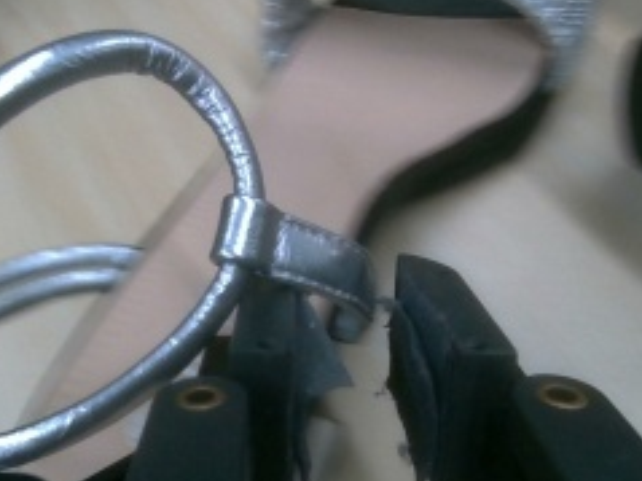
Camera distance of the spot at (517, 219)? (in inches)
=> Around 6.9in.
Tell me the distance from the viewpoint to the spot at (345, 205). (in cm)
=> It's about 17.1cm away.
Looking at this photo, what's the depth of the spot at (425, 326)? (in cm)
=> It's roughly 8.9cm from the lens.
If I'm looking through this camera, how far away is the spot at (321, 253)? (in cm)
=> 9.4cm, roughly.
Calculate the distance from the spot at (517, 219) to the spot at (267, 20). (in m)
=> Close to 0.111m.
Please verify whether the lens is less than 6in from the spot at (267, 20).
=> No.
